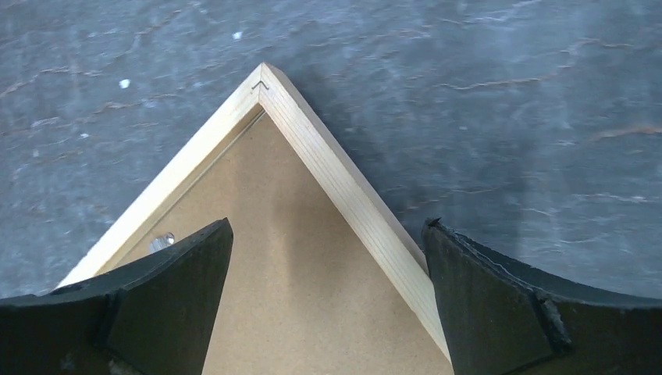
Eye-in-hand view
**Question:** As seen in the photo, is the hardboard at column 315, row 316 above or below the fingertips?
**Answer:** Below

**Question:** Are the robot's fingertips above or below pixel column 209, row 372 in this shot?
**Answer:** Above

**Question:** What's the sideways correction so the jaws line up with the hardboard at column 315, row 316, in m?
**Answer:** Left: 0.006 m

